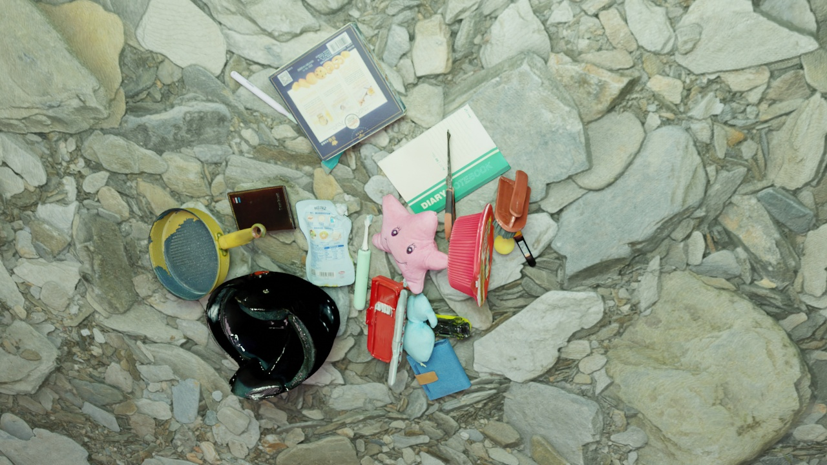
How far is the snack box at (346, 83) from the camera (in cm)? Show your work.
Opposite edges: (310, 49), (367, 137)
True size across the view ≈ 19.0 cm
Size in the image = √((367 - 310)² + (137 - 49)²) = 105 px
Focal length ≈ 590 px
Distance from the camera = focal length × true size / size in the image = 590 × 19.0 / 105 = 106.8 cm
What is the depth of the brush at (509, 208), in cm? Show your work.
Opposite edges: (517, 170), (508, 237)
True size across the view ≈ 12.2 cm
Size in the image = √((517 - 508)² + (237 - 170)²) = 68 px
Distance from the camera = focal length × true size / size in the image = 590 × 12.2 / 68 = 105.9 cm
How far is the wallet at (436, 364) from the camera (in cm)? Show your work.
Opposite edges: (435, 341), (460, 391)
True size across the view ≈ 12.4 cm
Size in the image = √((460 - 435)² + (391 - 341)²) = 56 px
Distance from the camera = focal length × true size / size in the image = 590 × 12.4 / 56 = 130.6 cm
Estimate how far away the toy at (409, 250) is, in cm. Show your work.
Opposite edges: (383, 196), (442, 269)
True size across the view ≈ 18.3 cm
Size in the image = √((442 - 383)² + (269 - 196)²) = 94 px
Distance from the camera = focal length × true size / size in the image = 590 × 18.3 / 94 = 114.9 cm
